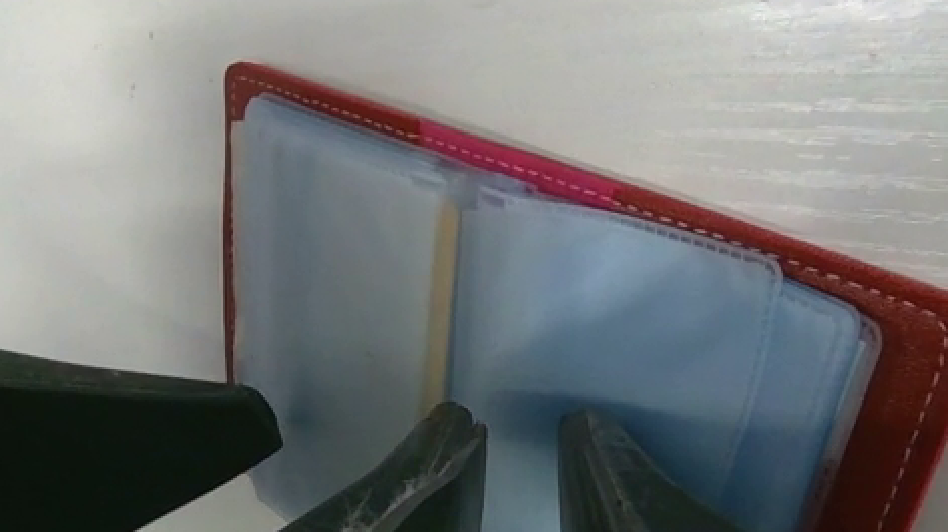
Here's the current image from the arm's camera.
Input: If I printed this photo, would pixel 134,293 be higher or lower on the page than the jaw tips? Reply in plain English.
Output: Pixel 134,293 is higher in the photo.
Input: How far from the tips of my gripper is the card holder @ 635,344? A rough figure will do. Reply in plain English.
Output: Roughly 1 inch.
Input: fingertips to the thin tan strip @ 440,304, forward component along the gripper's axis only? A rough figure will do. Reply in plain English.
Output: Estimated 1 inch.
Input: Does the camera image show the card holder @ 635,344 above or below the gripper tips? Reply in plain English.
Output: In the camera image, the card holder @ 635,344 is above the gripper tips.
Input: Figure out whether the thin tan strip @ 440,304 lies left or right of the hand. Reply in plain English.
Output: Left, judging by the image.
